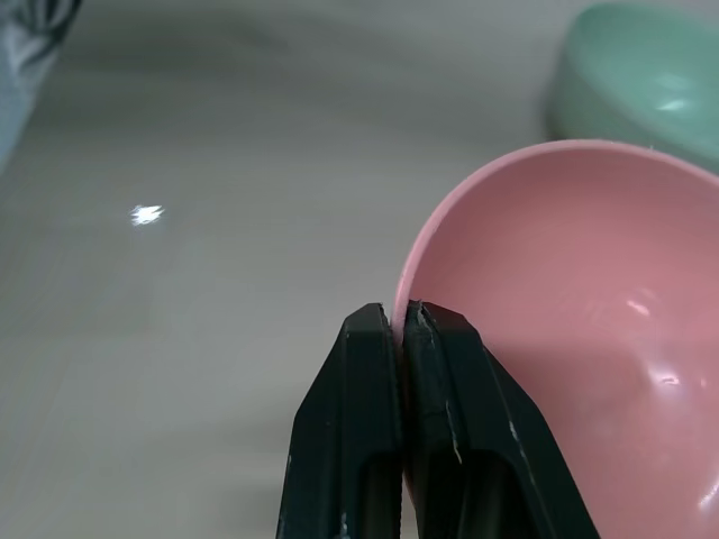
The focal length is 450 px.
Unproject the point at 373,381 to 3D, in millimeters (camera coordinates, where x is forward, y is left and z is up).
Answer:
(67, -3, -17)

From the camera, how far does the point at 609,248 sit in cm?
13.1

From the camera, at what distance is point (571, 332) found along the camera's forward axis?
135 mm

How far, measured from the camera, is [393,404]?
64mm

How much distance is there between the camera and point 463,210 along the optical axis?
101mm

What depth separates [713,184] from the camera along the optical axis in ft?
0.373

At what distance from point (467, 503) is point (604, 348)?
0.318 ft

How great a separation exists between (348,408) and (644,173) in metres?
0.104

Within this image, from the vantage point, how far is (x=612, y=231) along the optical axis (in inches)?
5.07

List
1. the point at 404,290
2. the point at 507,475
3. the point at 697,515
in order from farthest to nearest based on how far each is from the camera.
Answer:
1. the point at 697,515
2. the point at 404,290
3. the point at 507,475

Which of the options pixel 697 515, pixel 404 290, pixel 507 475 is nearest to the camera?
pixel 507 475

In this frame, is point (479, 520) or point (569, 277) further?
point (569, 277)

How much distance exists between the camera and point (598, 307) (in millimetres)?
136

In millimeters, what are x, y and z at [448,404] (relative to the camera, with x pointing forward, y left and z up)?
(64, -14, -20)

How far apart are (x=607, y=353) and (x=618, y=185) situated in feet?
0.171

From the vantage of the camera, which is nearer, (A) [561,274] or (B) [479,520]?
(B) [479,520]

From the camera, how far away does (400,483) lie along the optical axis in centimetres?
6.2

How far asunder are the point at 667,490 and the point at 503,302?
7.0cm

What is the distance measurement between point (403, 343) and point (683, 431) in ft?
0.346

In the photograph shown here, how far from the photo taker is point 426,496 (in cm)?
6.4

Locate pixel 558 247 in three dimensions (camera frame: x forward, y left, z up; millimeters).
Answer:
(129, -60, 6)

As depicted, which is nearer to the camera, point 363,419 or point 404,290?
point 363,419
